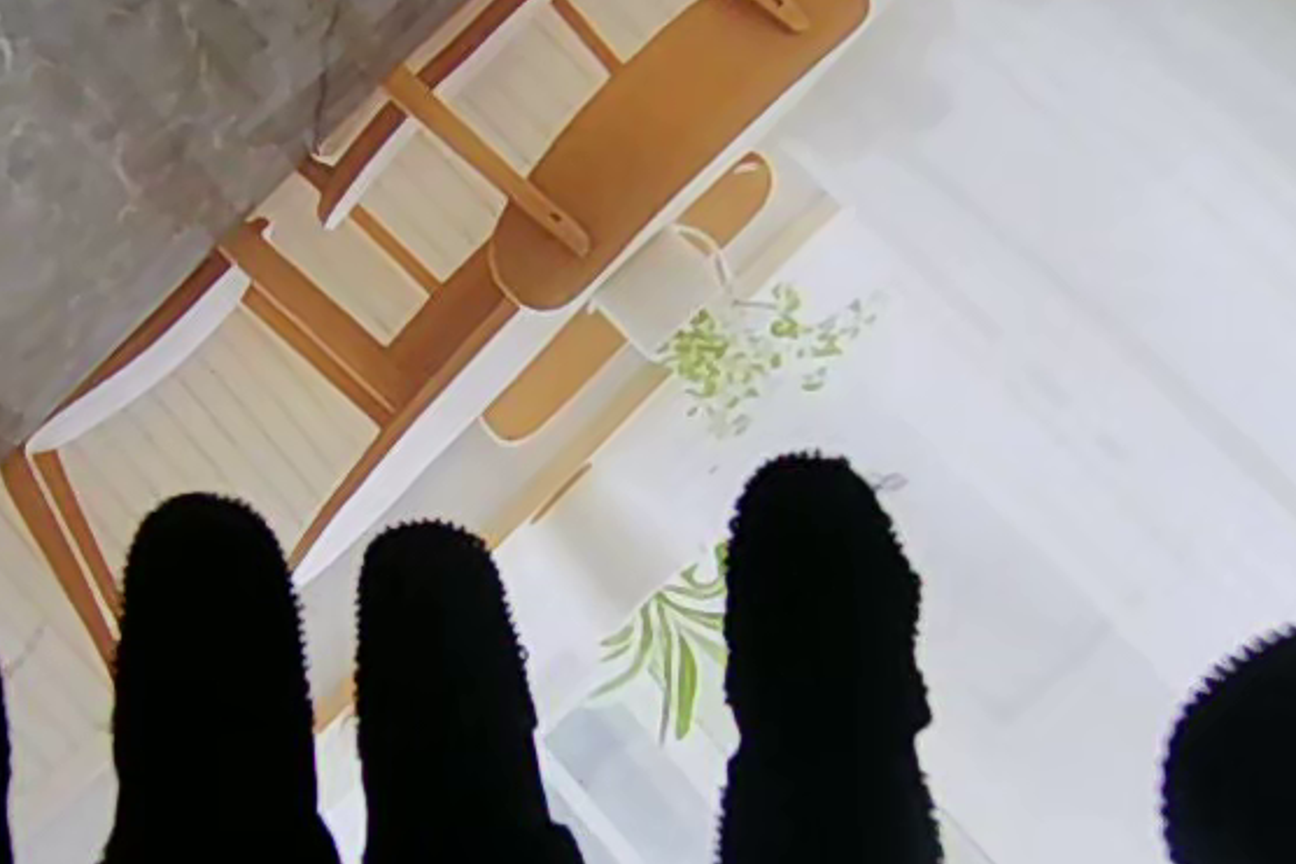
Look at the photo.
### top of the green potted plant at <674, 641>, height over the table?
27 centimeters.

